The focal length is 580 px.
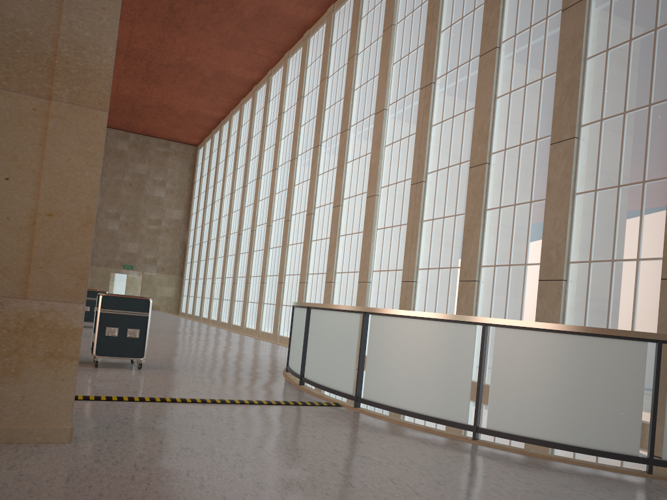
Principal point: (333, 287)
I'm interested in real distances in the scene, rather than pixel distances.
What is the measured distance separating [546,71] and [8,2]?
13415mm

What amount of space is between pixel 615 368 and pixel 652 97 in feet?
25.8

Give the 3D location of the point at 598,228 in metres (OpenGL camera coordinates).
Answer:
(6.11, 1.38, -13.31)

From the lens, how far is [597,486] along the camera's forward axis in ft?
20.9

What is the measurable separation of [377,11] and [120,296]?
19.0m

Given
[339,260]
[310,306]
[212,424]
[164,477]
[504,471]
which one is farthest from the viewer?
[339,260]

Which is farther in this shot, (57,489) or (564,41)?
(564,41)

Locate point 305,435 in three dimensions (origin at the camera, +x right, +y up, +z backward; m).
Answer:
(-0.37, -1.92, -7.46)

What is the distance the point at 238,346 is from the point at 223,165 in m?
31.0

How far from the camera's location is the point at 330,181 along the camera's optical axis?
91.0 ft

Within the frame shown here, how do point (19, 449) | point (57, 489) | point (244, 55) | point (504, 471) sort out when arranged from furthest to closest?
point (244, 55) > point (504, 471) > point (19, 449) > point (57, 489)

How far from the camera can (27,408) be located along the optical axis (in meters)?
5.86

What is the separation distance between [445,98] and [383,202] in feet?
15.7

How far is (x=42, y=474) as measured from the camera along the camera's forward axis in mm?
4940

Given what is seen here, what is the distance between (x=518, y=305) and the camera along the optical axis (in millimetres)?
15360

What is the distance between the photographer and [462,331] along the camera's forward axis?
8486mm

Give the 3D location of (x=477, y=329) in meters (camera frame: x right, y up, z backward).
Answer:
(4.18, -1.22, -16.79)

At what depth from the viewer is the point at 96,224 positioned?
184 ft

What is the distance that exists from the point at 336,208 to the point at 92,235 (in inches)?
815

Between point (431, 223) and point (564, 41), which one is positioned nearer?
point (564, 41)

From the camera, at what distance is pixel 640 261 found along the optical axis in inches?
481

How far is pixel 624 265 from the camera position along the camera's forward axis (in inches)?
495
